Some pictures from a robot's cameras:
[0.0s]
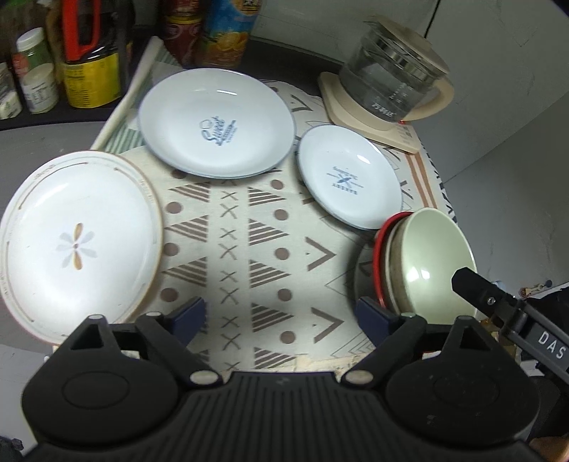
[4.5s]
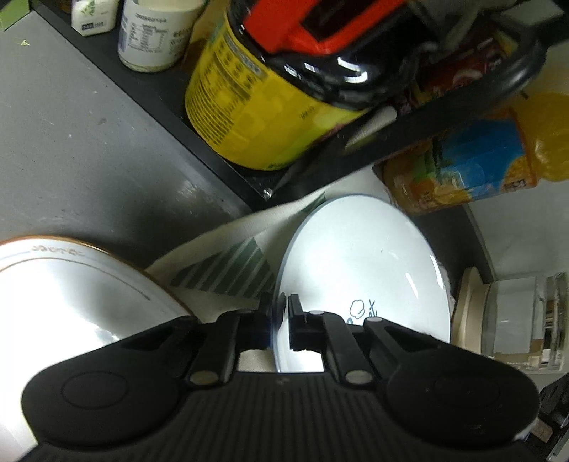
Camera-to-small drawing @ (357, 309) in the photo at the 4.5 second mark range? 20.5 centimeters.
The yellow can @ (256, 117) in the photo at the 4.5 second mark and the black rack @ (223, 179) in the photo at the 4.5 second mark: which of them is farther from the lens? The black rack.
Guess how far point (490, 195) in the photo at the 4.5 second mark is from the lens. 19.1 centimeters.
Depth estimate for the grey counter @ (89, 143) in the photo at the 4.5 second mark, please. 13.2 centimeters.
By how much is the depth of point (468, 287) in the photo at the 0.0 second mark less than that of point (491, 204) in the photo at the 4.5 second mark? 14.9 centimeters.
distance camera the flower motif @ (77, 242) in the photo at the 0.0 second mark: 20.8 centimeters.
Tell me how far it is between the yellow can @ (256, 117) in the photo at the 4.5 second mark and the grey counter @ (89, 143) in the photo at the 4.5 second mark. 11.6 centimeters.
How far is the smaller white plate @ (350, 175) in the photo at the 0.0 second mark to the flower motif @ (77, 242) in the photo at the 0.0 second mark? 36.2 centimeters.
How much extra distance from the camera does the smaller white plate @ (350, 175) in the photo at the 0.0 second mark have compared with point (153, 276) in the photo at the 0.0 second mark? 16.7 centimeters.
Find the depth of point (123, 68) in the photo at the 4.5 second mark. 13.4 centimeters.
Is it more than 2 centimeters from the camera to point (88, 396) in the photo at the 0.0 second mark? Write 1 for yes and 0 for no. 1
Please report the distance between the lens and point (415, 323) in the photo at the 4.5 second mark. 22.3 centimeters.
